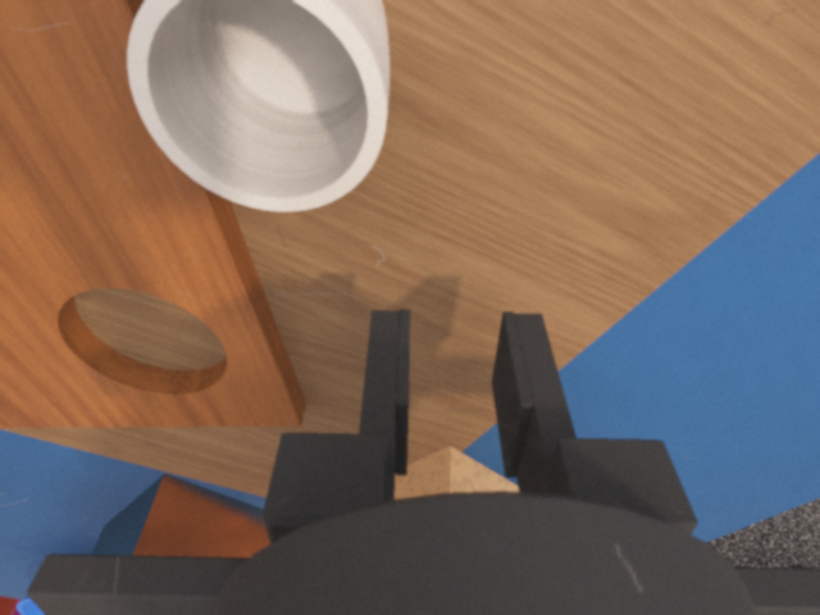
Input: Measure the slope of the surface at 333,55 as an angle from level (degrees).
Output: 0
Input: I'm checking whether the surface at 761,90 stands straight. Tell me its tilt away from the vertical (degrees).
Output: 90
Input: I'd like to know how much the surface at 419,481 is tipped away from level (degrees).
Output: 90
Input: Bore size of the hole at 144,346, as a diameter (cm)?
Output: 5
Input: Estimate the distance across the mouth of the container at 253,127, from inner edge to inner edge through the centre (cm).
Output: 3
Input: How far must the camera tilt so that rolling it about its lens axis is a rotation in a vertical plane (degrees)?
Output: 44
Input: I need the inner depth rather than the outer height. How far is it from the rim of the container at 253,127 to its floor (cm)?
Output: 3
